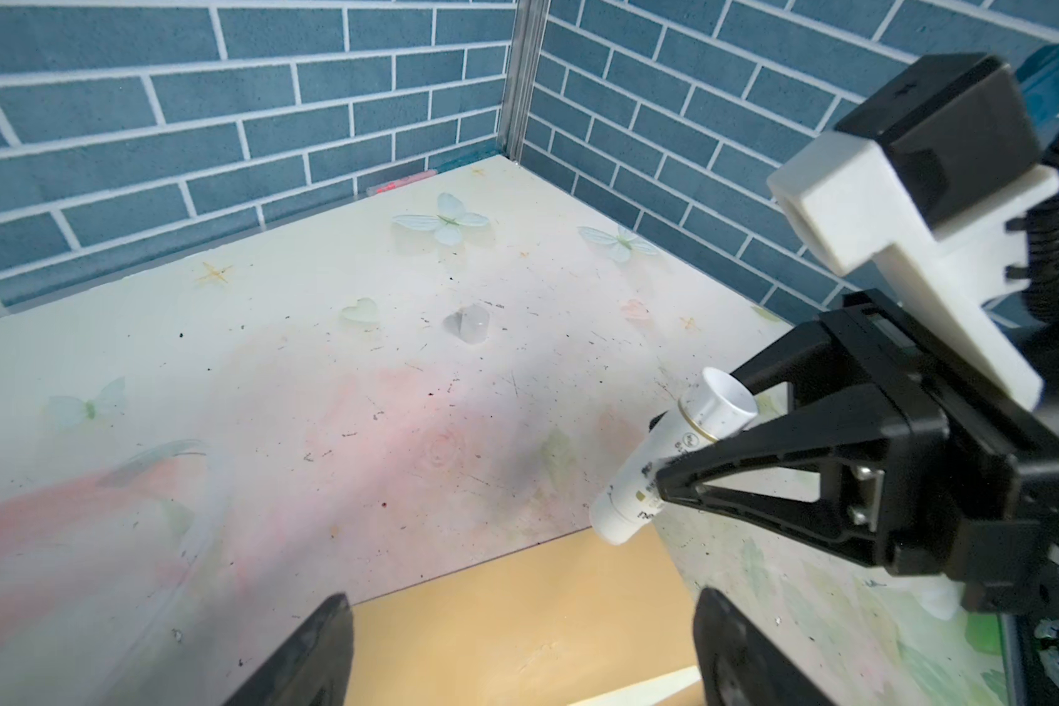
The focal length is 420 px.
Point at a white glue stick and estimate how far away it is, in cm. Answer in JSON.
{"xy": [713, 412], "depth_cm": 16.4}
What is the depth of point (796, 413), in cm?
14.9
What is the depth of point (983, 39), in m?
0.39
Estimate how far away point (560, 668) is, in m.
0.25
